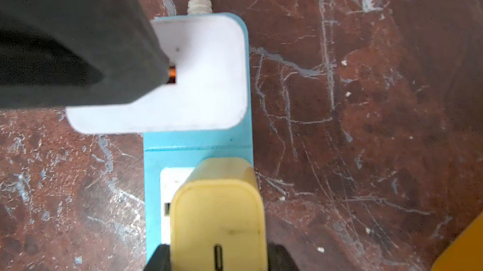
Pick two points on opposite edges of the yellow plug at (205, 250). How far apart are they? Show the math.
Actual span ~ 2.8 cm
Edges: (170, 252), (266, 248)
Span in pixels = sqrt((266 - 170)**2 + (252 - 248)**2) = 96 px
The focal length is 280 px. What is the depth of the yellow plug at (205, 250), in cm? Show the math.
Depth = focal length * actual span / span in pixels = 280 * 2.8 / 96 = 8.2 cm
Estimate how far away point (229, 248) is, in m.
0.082
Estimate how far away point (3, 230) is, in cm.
16.4
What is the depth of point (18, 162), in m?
0.164
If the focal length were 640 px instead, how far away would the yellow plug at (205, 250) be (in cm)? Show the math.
Depth = focal length * actual span / span in pixels = 640 * 2.8 / 96 = 18.7 cm
